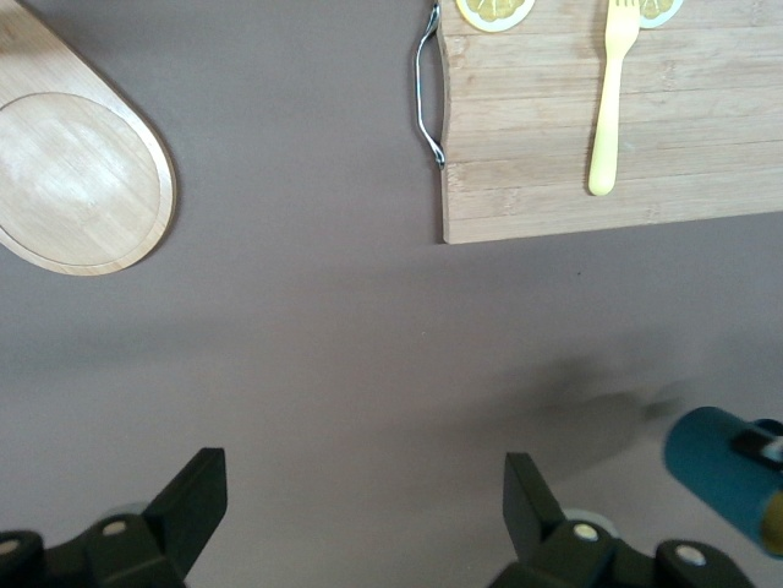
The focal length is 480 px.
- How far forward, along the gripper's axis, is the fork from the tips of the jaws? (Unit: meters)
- 0.235 m.
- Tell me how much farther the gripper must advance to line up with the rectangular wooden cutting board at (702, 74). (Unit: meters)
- 0.239 m.
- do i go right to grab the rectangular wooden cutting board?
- Yes.
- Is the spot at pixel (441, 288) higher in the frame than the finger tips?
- Yes.
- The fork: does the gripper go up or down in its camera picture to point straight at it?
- Up.
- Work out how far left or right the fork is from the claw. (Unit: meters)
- Right by 0.180 m.
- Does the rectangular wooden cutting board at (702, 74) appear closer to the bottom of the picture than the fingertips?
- No.
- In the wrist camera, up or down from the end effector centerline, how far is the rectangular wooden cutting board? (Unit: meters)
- Up by 0.225 m.
